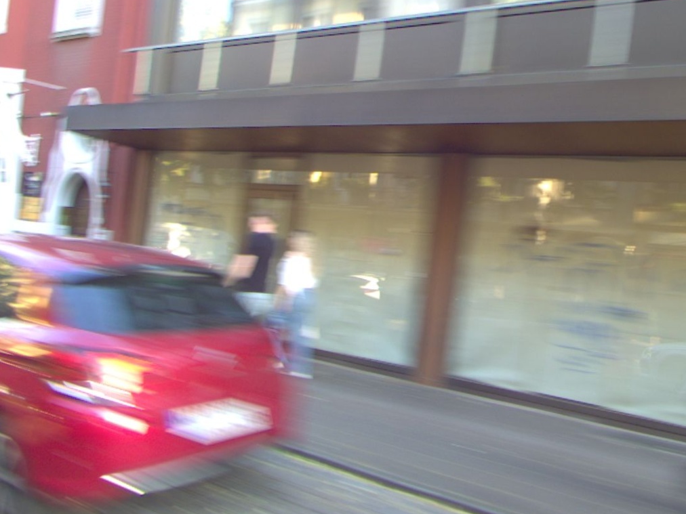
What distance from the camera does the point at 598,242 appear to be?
6.89 m

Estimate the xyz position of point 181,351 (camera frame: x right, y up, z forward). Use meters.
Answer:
(-0.85, -0.49, 3.74)

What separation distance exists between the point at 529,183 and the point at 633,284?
1.65 metres

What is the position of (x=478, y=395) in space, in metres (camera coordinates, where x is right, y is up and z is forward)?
(1.58, -1.55, 7.59)

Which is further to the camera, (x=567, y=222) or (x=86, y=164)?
(x=86, y=164)

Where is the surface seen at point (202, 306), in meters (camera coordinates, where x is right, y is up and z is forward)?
(-0.81, -0.29, 4.09)

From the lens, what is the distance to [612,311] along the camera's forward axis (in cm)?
672

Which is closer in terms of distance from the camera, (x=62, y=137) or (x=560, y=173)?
(x=560, y=173)

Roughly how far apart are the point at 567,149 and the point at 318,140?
122 inches

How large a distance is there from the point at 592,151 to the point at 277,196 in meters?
4.70

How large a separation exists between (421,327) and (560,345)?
180 cm

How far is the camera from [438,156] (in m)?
8.21

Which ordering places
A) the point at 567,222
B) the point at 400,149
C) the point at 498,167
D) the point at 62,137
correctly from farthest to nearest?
the point at 62,137 > the point at 400,149 > the point at 498,167 > the point at 567,222

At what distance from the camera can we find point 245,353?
404 cm

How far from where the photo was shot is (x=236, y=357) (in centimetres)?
396

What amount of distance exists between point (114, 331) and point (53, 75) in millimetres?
11572

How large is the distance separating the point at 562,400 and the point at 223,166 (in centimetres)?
629

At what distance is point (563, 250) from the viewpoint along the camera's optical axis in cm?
714

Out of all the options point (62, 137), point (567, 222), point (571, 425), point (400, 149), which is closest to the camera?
point (571, 425)

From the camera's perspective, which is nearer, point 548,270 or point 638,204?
point 638,204

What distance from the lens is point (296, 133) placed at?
830 cm

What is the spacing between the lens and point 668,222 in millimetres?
6477

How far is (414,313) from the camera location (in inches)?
327
